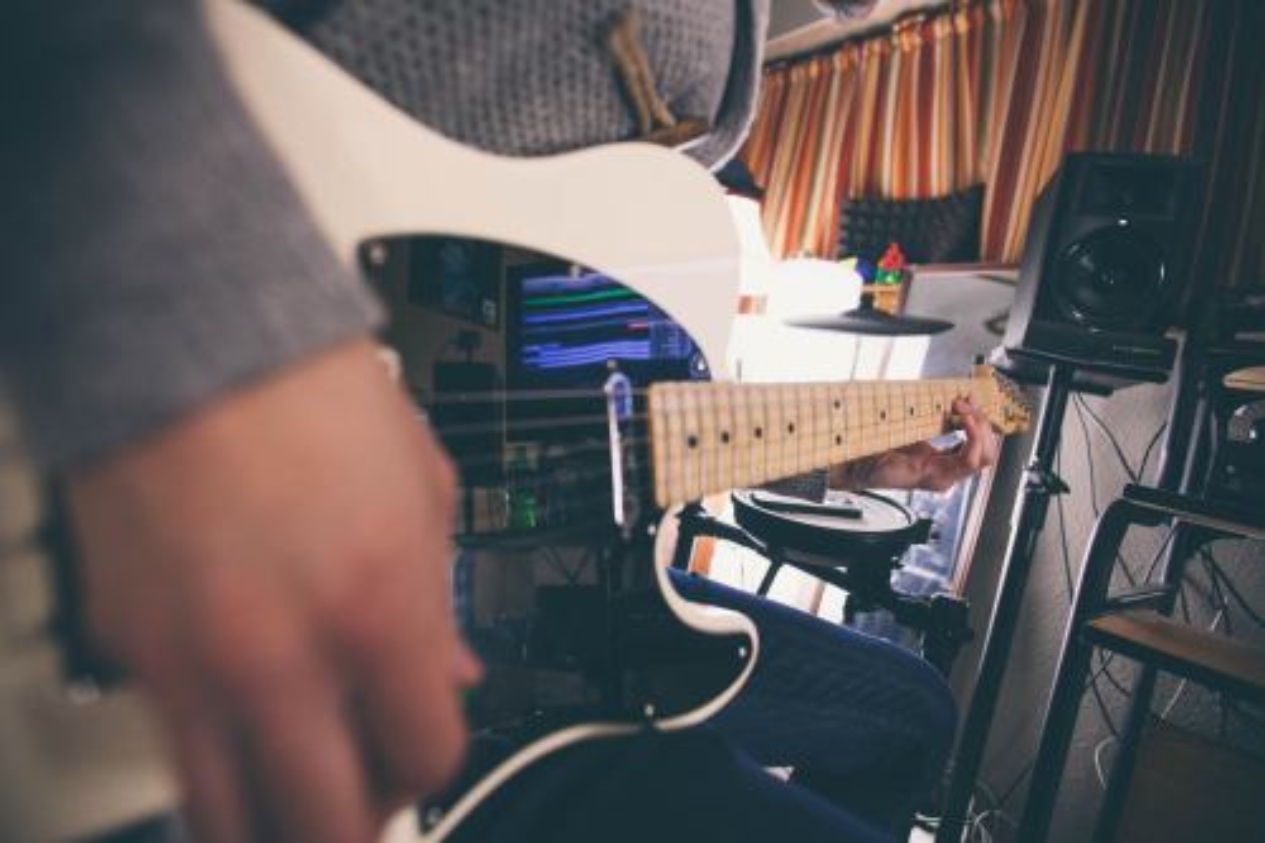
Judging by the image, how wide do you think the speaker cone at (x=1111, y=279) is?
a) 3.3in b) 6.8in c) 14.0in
b
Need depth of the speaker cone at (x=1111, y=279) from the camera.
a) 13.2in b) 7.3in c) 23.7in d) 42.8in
d
